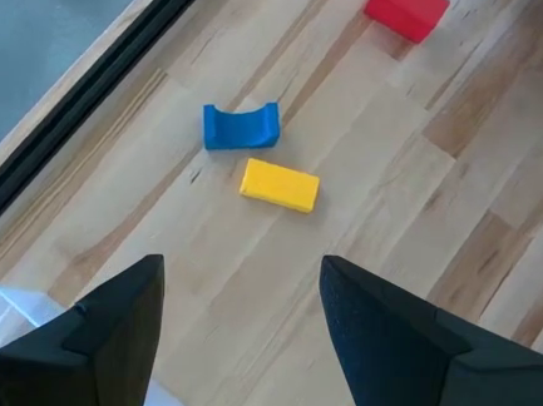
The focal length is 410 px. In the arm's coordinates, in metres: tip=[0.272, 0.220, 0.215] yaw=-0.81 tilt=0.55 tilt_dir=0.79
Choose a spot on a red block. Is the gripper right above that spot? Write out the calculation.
Red block: pixel (405, 6)
Going straight down, the gripper lands at: (231, 285)
Offset right in the image ≈ 0.152 m
Offset up in the image ≈ 0.232 m
Image right, in the arm's axes = (cos(yaw), sin(yaw)) = (cos(-0.81), sin(-0.81)) = (0.689, -0.724)
Image up, in the arm's axes = (-sin(yaw), cos(yaw)) = (0.724, 0.689)
Move = offset right * image right + offset up * image up = 0.152 * (0.689, -0.724) + 0.232 * (0.724, 0.689) = (0.273, 0.050) m
Goal = tip + move = (0.272, 0.220) + (0.273, 0.050) = (0.545, 0.270) m
Length of the move = sqrt(0.273^2 + 0.050^2) = 0.278 m
Lined up (within 0.02 m)? 0.278 >= 0.02, so no
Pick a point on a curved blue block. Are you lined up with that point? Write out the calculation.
Curved blue block: pixel (247, 130)
Going straight down, the gripper lands at: (231, 285)
Offset right in the image ≈ 0.015 m
Offset up in the image ≈ 0.129 m
Image right, in the arm's axes = (cos(yaw), sin(yaw)) = (cos(-0.81), sin(-0.81)) = (0.689, -0.724)
Image up, in the arm's axes = (-sin(yaw), cos(yaw)) = (0.724, 0.689)
Move = offset right * image right + offset up * image up = 0.015 * (0.689, -0.724) + 0.129 * (0.724, 0.689) = (0.104, 0.078) m
Goal = tip + move = (0.272, 0.220) + (0.104, 0.078) = (0.376, 0.298) m
Length of the move = sqrt(0.104^2 + 0.078^2) = 0.130 m
Lined up (within 0.02 m)? 0.130 >= 0.02, so no
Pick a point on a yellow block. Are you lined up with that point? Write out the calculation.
Yellow block: pixel (275, 183)
Going straight down, the gripper lands at: (231, 285)
Offset right in the image ≈ 0.037 m
Offset up in the image ≈ 0.082 m
Image right, in the arm's axes = (cos(yaw), sin(yaw)) = (cos(-0.81), sin(-0.81)) = (0.689, -0.724)
Image up, in the arm's axes = (-sin(yaw), cos(yaw)) = (0.724, 0.689)
Move = offset right * image right + offset up * image up = 0.037 * (0.689, -0.724) + 0.082 * (0.724, 0.689) = (0.085, 0.030) m
Goal = tip + move = (0.272, 0.220) + (0.085, 0.030) = (0.357, 0.250) m
Length of the move = sqrt(0.085^2 + 0.030^2) = 0.090 m
Lined up (within 0.02 m)? 0.090 >= 0.02, so no
